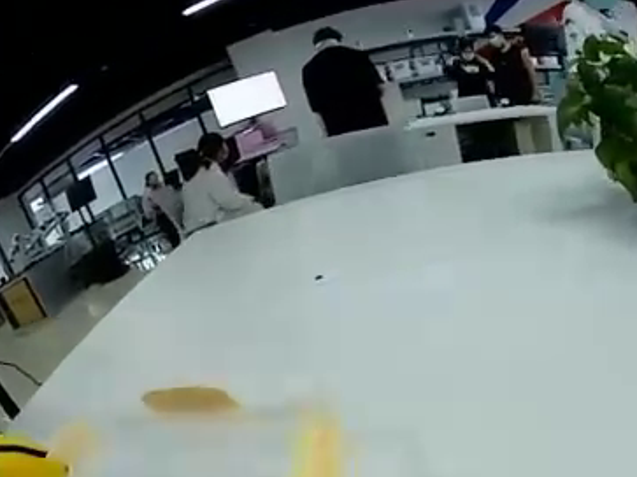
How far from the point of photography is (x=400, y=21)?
4196mm

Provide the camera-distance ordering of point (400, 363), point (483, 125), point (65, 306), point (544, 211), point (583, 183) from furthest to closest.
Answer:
point (65, 306)
point (483, 125)
point (583, 183)
point (544, 211)
point (400, 363)

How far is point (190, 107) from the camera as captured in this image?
4.856 metres

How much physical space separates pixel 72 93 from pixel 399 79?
4.009 m

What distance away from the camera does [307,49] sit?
14.837ft

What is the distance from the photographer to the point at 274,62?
4.625m

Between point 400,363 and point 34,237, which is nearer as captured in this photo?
point 400,363

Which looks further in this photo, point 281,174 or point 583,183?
point 281,174

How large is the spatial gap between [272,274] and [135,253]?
14.113 ft

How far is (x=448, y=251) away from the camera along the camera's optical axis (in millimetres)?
487

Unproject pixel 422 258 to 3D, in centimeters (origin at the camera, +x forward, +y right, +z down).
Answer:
(49.0, 14.1, 2.4)

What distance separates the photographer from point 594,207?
47.8 centimetres

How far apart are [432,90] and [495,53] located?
3.992 feet

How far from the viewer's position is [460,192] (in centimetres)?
71.0

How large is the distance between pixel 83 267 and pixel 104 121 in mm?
2273

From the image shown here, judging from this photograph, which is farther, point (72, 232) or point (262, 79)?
point (72, 232)

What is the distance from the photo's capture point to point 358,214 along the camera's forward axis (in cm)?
76.0

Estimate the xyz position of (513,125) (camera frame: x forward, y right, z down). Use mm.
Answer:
(2863, 1716, -1081)

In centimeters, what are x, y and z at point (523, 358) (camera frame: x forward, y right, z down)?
(26.7, 17.7, 9.2)

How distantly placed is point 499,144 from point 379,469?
129.94 inches

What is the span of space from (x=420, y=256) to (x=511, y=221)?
168 mm

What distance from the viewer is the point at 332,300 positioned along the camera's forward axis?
1.492 feet

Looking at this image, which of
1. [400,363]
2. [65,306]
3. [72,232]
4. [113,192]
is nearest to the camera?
[400,363]
